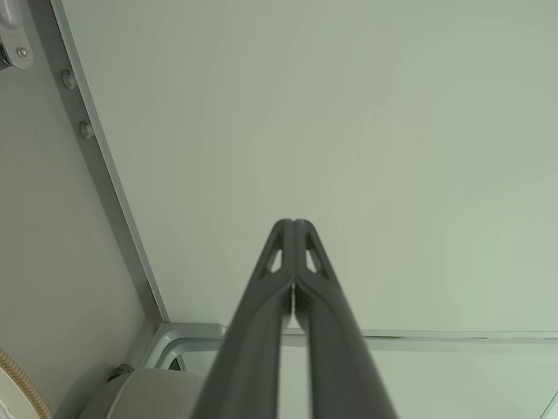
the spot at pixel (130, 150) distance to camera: 620 millimeters
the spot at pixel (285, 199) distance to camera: 650 millimeters
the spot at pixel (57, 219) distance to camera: 602 millimeters
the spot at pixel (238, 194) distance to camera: 654 millimeters
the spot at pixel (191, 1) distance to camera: 478 millimeters
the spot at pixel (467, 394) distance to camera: 893 millimeters
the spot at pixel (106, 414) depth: 571 millimeters
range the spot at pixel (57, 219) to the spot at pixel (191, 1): 438 millimeters
